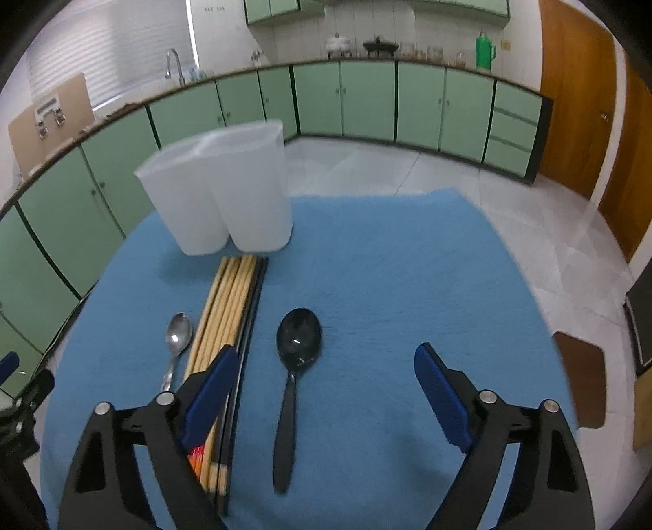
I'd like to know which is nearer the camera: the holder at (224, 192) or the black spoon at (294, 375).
black spoon
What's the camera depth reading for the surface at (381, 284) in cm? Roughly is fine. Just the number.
22
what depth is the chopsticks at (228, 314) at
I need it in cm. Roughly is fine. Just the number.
21
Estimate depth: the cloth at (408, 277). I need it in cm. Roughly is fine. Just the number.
23
